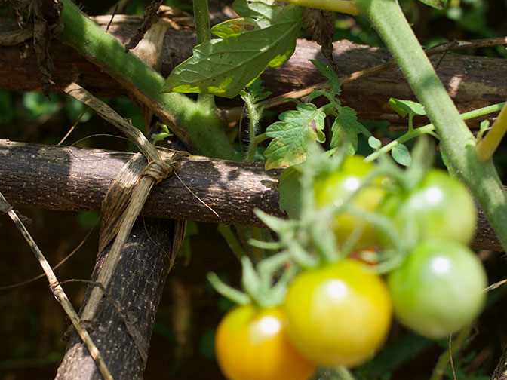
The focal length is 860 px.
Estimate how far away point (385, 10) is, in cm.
28.3
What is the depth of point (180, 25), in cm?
42.7
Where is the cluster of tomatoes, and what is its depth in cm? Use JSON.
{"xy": [357, 285], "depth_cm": 19.9}
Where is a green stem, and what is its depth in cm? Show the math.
Position in the image: (432, 128)
Edges: (364, 158), (506, 102)
Size in the image = sqrt((506 - 364)**2 + (158 - 102)**2) = 153 px
Actual size ~ 5.3 cm
Depth = focal length * actual size / size in the image = 860 * 5.3 / 153 = 29.8 cm
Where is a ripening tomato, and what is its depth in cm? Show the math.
Position in the image: (338, 313)
Edges: (291, 338), (386, 287)
Size in the image = sqrt((386 - 291)**2 + (338 - 287)**2) = 108 px
Actual size ~ 2.5 cm
Depth = focal length * actual size / size in the image = 860 * 2.5 / 108 = 19.9 cm
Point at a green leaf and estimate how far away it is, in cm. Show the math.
Position in the image: (240, 49)
Edges: (163, 91), (300, 7)
Size in the image = sqrt((300 - 163)**2 + (91 - 7)**2) = 161 px
Actual size ~ 6.1 cm
Depth = focal length * actual size / size in the image = 860 * 6.1 / 161 = 32.6 cm
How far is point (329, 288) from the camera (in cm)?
19.8
